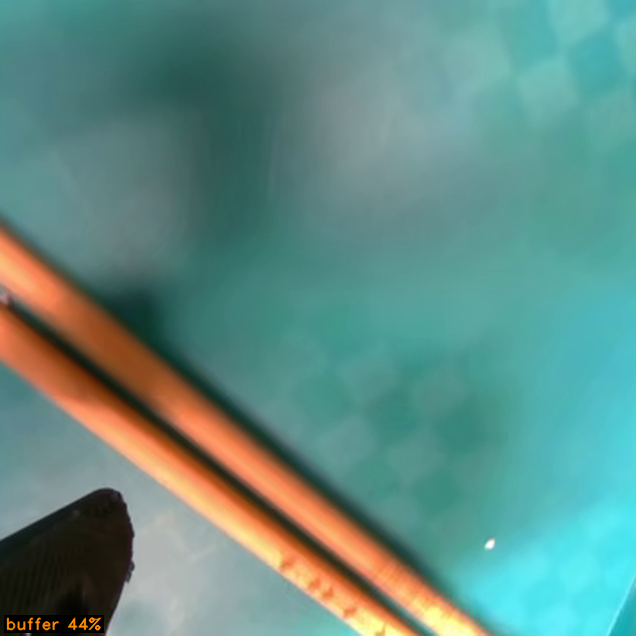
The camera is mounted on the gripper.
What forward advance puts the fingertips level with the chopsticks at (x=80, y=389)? Looks like 0.030 m.
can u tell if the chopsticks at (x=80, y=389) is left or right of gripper Left, no doubt.
